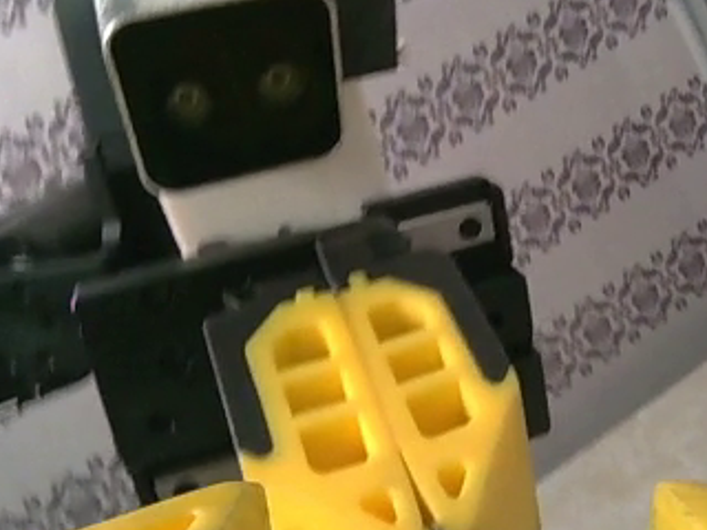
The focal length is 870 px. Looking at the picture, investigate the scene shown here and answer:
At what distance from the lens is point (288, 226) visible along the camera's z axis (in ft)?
0.656

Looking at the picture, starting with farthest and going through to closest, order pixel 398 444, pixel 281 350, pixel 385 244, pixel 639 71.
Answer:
pixel 639 71 → pixel 385 244 → pixel 281 350 → pixel 398 444

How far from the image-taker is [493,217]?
216 mm

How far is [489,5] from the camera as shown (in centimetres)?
77.3

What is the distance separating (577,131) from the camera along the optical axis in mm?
809

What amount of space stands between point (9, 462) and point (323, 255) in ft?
2.219

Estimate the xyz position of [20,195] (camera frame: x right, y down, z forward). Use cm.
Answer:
(-26.9, -5.8, 73.9)

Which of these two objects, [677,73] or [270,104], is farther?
[677,73]

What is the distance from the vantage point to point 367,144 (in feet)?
0.647

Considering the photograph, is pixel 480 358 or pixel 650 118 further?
pixel 650 118

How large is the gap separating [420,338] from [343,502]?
0.036m

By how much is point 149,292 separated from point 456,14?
2.098 feet

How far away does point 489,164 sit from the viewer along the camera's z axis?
801mm

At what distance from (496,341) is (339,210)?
5.6 centimetres

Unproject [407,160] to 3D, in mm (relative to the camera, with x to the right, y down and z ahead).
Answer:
(50, -96, 788)

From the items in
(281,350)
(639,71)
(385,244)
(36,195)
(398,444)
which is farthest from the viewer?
(639,71)

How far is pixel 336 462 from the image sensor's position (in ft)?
0.503

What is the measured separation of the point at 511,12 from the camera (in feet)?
2.547

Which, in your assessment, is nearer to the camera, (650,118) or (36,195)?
(36,195)

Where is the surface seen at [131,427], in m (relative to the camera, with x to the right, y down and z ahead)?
(-0.048, 0.035, 0.200)

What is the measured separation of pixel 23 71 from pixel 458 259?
602 mm

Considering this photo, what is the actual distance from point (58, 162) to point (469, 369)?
2.117 feet

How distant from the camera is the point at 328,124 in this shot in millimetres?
184
